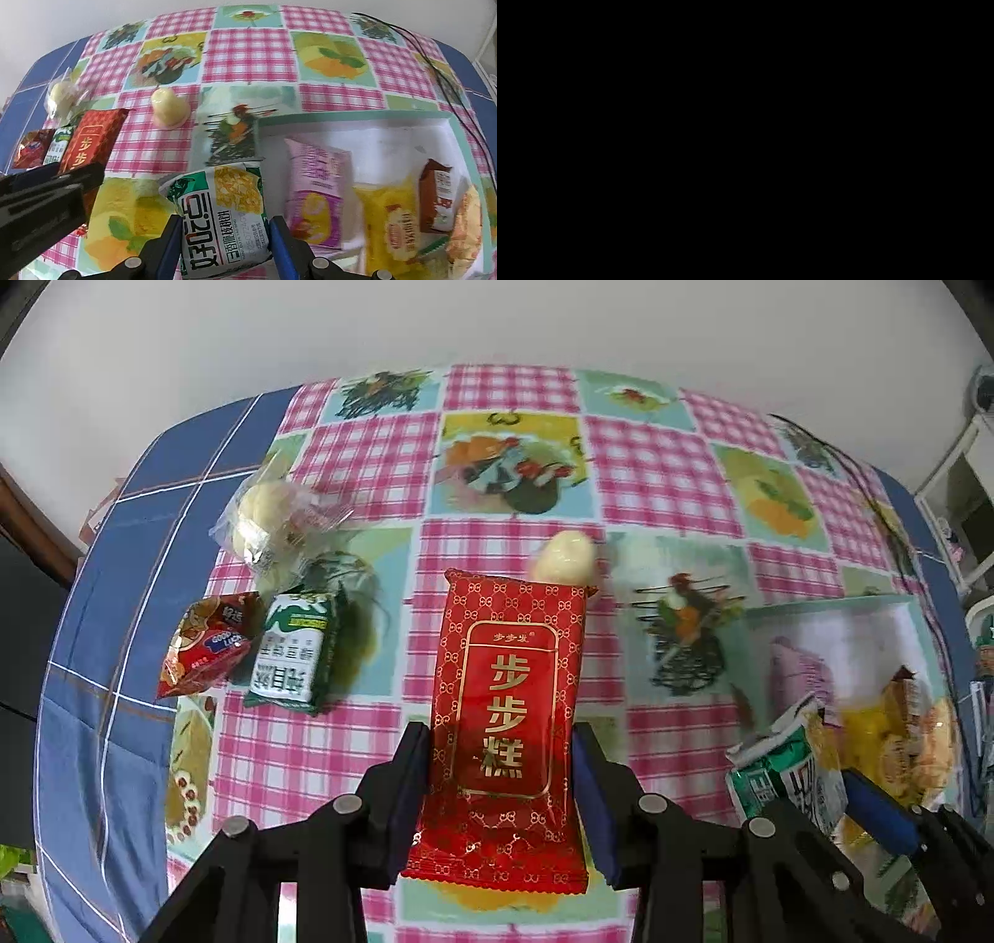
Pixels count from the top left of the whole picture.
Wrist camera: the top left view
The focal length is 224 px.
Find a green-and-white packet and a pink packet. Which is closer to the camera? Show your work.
Green-and-white packet: at (223, 225), depth ≈ 11.2 cm
Pink packet: at (320, 192), depth ≈ 15.6 cm
Depths: 11.2 < 15.6
Closer: green-and-white packet
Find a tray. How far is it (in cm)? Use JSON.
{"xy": [365, 123], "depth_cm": 20.9}
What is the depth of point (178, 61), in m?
0.298
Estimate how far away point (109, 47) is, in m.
0.355
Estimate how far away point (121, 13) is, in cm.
36.7
